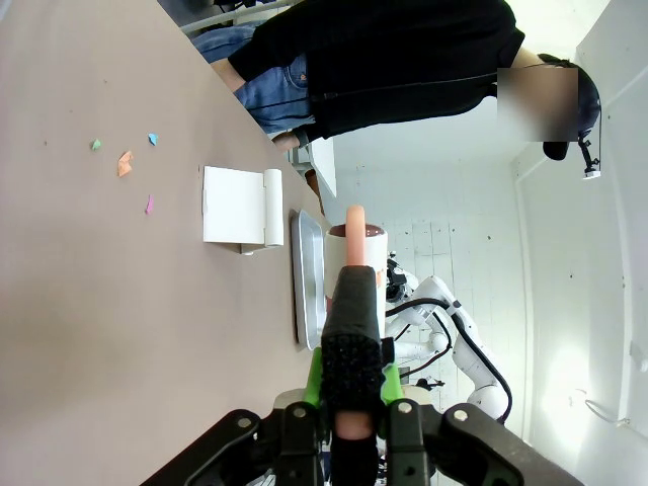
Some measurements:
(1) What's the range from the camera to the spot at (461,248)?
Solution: Roughly 3877 millimetres.
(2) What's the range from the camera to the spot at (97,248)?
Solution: Roughly 267 millimetres.
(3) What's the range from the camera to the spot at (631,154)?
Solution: Roughly 1682 millimetres.
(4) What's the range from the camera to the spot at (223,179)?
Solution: Roughly 477 millimetres.
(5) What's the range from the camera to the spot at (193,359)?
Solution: Roughly 403 millimetres.
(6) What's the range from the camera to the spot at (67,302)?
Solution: Roughly 227 millimetres.
